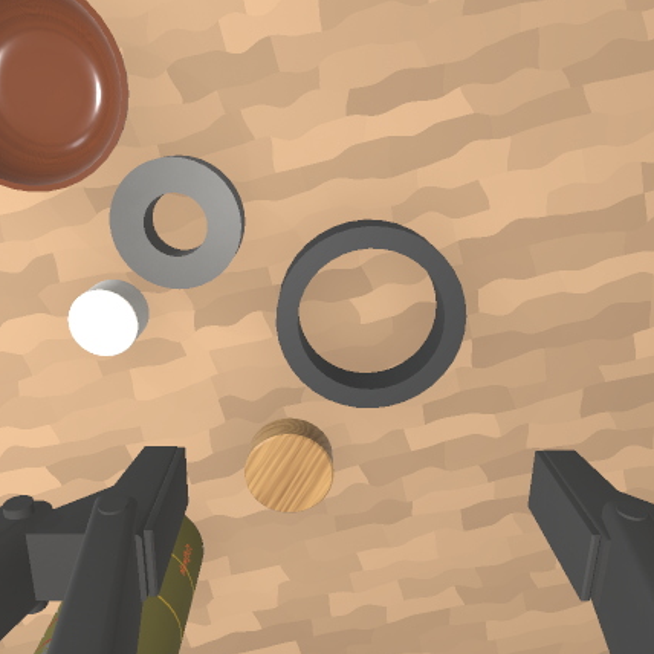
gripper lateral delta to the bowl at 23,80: 15.1 cm left
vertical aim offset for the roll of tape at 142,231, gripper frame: 1.5 cm up
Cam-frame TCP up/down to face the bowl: up
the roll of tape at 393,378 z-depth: 34.5 cm
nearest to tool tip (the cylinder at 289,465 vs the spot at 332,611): the cylinder at 289,465
